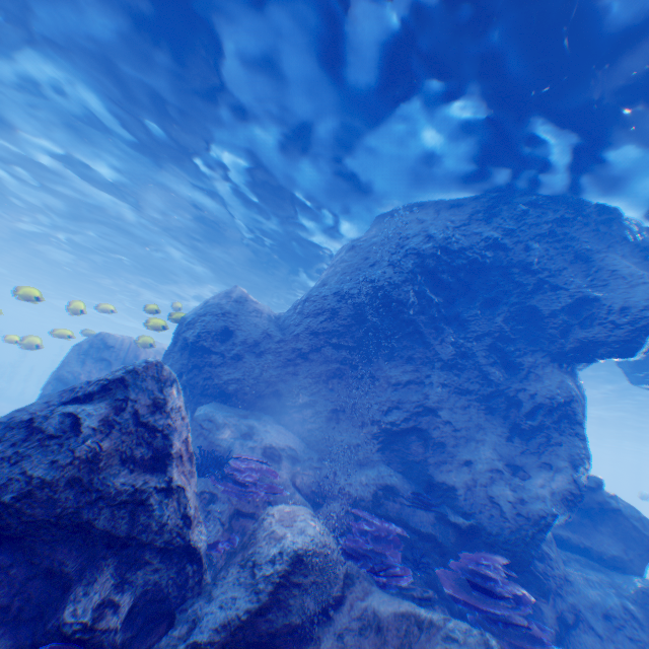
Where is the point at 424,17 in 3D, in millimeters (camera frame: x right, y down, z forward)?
(1978, -6074, 6426)

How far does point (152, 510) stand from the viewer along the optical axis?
413cm

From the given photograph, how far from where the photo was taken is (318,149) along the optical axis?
10.0 metres

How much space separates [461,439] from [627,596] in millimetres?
4935

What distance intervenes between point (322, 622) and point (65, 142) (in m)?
16.8

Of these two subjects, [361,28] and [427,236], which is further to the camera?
[427,236]

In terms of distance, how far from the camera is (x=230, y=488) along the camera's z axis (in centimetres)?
659

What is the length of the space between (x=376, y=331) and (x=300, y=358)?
236 cm

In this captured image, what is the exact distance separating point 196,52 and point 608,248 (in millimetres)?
12402

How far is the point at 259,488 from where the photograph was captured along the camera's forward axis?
655cm

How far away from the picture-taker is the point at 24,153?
1359 centimetres

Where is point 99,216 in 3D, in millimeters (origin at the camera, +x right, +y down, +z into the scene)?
(-12005, -5772, 17344)

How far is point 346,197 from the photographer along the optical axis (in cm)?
1170

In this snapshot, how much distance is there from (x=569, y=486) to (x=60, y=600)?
9.24m

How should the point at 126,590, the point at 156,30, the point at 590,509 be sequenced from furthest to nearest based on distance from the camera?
1. the point at 590,509
2. the point at 156,30
3. the point at 126,590

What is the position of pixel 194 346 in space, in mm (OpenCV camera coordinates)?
(-3912, 655, 9742)

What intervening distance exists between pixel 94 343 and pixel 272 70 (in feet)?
34.6

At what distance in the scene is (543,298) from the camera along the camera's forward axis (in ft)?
30.7

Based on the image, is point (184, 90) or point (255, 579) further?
point (184, 90)

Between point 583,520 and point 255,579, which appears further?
point 583,520

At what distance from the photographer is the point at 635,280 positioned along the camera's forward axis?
845 cm

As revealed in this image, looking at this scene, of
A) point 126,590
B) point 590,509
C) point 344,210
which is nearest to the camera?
point 126,590

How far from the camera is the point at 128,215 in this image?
54.3ft
